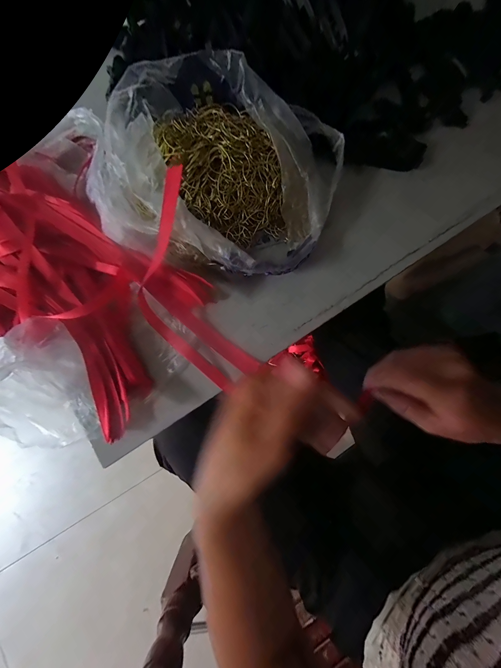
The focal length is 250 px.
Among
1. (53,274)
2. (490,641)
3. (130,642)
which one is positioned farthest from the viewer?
(130,642)

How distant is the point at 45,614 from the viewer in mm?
704

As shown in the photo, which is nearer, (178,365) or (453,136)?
(178,365)

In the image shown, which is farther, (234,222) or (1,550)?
(1,550)

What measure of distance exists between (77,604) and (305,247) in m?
1.099

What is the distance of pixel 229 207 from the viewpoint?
0.280 m

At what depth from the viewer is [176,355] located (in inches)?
11.06

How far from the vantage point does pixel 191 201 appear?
0.271 meters

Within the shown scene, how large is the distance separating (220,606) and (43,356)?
26.9cm

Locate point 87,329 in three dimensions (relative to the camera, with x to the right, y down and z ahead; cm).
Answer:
(-17.0, -0.5, 26.6)

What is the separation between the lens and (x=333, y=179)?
292 mm

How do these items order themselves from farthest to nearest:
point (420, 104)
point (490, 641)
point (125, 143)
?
point (420, 104) > point (125, 143) > point (490, 641)

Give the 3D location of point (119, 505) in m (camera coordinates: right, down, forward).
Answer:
(-0.447, 0.584, 0.865)

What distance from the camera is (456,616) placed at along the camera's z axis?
0.191 metres

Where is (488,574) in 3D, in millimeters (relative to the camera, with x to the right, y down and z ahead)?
(196, 198, 208)

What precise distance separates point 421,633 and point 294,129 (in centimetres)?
45.5

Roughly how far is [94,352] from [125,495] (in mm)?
867

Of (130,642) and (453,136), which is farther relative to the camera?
(130,642)

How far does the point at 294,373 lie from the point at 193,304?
17.3 centimetres

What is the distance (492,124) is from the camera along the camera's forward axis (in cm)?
34.0

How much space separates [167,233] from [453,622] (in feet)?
1.263

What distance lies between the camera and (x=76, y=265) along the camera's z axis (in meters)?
0.284

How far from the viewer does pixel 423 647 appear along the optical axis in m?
0.185
